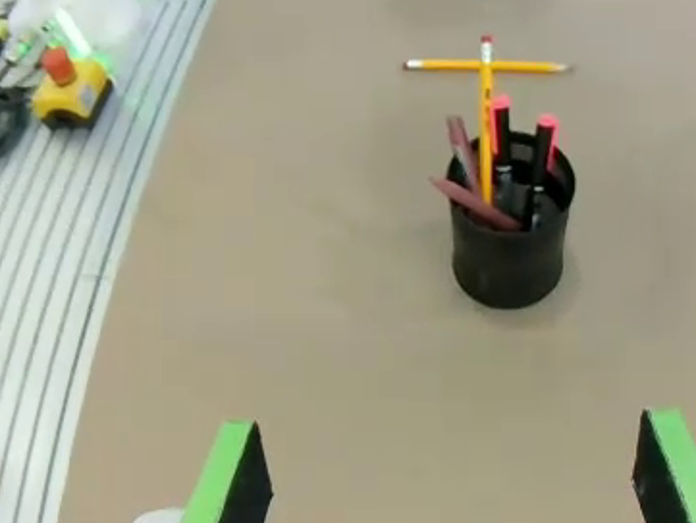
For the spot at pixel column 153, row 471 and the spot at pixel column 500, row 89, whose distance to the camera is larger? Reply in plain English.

The spot at pixel column 500, row 89, it's more distant.

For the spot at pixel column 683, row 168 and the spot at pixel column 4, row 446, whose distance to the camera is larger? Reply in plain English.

The spot at pixel column 4, row 446, it's more distant.

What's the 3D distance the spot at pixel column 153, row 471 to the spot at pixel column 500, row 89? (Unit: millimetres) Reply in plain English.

roughly 428mm

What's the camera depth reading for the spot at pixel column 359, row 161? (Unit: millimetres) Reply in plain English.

The camera is 585mm from the spot at pixel column 359, row 161.

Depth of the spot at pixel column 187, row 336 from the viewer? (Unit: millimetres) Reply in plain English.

Looks like 524mm.

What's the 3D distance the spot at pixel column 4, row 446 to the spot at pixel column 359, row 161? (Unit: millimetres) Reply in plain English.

Best guess: 464mm.

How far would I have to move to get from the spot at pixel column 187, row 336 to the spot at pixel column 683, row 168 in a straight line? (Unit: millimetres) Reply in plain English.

approx 419mm

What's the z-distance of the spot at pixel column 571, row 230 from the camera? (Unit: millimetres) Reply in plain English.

It's roughly 515mm from the lens.

